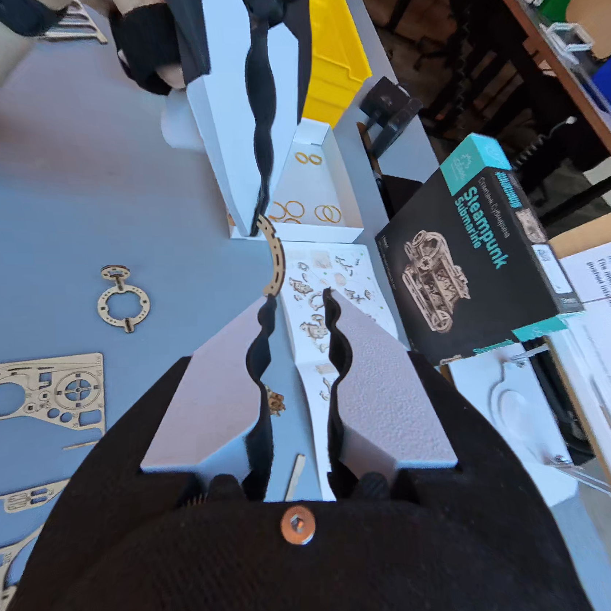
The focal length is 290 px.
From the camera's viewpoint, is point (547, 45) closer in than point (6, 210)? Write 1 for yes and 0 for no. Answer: 0
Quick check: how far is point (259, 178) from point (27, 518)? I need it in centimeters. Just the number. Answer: 26.9
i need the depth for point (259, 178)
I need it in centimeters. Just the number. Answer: 14.3
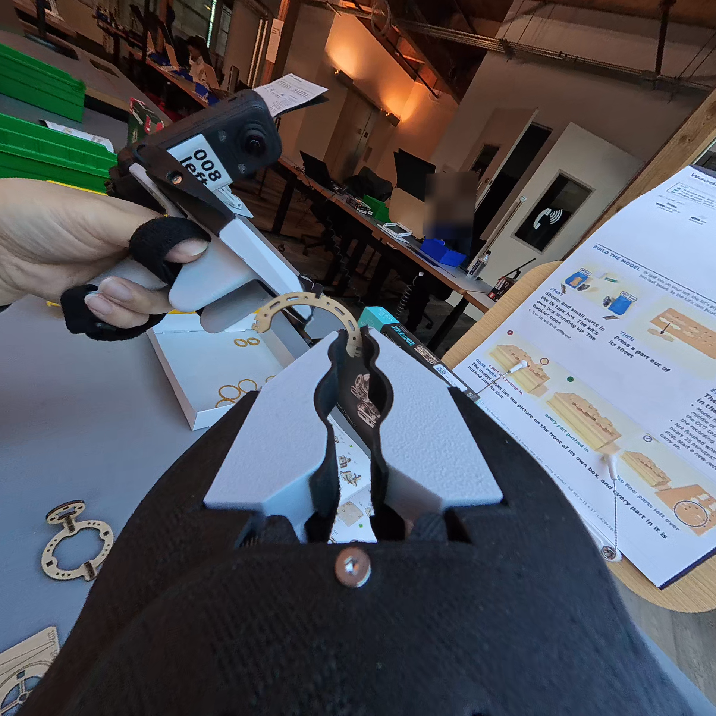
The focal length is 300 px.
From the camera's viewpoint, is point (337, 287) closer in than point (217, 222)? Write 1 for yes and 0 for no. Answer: 0
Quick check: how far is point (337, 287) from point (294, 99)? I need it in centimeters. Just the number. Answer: 181.8
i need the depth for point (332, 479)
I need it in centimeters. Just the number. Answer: 7.8
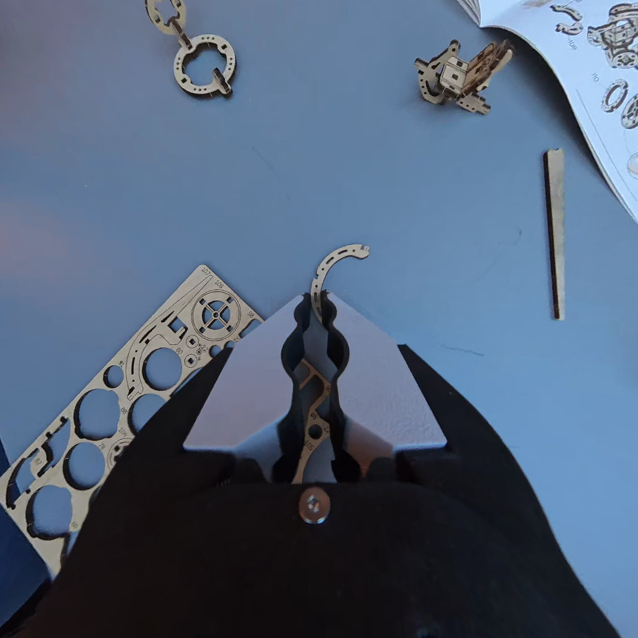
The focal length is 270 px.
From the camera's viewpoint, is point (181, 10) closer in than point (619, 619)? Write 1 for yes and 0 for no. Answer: 0
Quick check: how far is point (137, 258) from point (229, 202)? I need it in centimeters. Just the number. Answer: 6.7
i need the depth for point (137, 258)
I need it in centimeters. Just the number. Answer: 16.5
